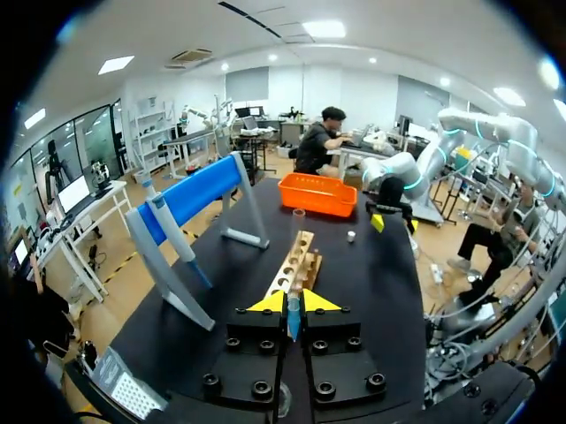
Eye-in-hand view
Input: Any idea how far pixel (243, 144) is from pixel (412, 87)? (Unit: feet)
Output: ~15.8 feet
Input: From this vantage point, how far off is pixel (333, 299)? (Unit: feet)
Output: ~1.3 feet
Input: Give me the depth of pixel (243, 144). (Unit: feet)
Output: ~10.4 feet
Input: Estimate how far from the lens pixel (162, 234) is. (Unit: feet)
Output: ~0.8 feet
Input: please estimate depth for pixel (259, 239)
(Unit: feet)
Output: ~1.8 feet
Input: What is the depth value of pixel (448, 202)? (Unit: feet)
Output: ~8.5 feet
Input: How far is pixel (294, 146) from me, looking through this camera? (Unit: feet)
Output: ~12.6 feet
